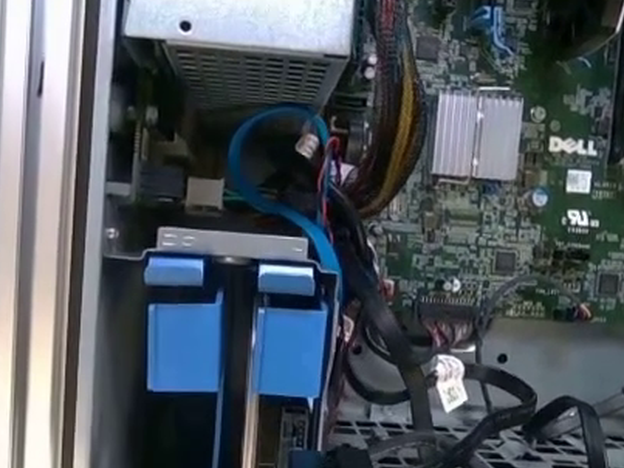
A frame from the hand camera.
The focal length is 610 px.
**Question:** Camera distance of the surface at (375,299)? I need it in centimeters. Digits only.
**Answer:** 21.6

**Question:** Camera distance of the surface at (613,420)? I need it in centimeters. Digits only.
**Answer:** 33.3

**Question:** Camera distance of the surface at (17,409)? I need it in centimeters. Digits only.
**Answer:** 32.2

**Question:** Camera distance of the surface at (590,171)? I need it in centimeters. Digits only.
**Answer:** 33.1

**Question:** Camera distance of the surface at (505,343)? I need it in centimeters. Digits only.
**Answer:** 34.0

